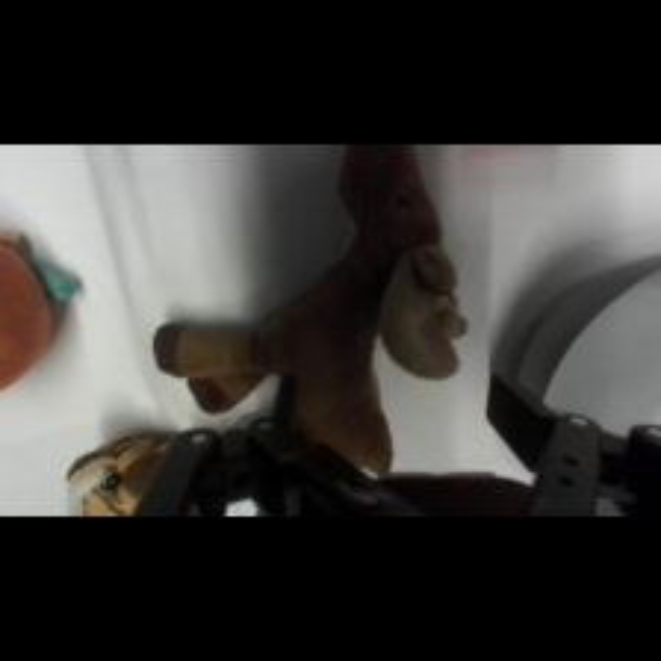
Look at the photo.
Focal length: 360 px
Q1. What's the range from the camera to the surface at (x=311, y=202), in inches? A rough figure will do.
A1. around 8 inches

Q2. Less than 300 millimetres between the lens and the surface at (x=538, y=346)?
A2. yes

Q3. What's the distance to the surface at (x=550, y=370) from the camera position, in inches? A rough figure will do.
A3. around 8 inches

